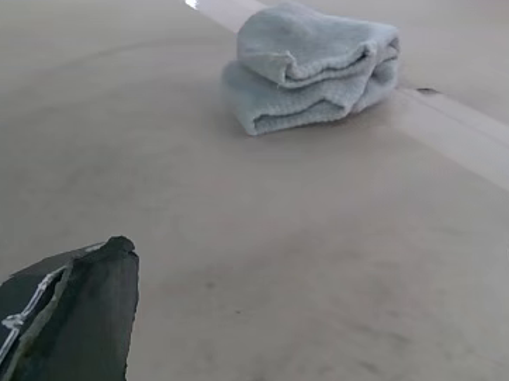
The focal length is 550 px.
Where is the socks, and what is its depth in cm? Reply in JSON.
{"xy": [314, 69], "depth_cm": 31.5}
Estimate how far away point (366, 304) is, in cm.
22.0
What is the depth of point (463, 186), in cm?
28.2
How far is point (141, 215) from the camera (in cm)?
26.7
